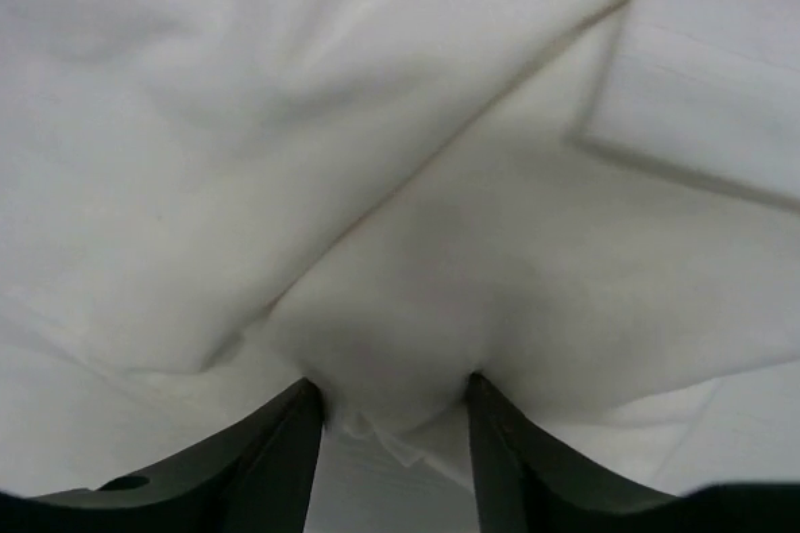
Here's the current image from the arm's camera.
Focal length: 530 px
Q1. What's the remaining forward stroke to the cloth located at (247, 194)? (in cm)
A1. 2.7 cm

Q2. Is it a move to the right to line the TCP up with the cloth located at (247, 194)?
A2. no

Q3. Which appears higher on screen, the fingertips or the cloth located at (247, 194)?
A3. the cloth located at (247, 194)

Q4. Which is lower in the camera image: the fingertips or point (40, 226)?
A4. the fingertips

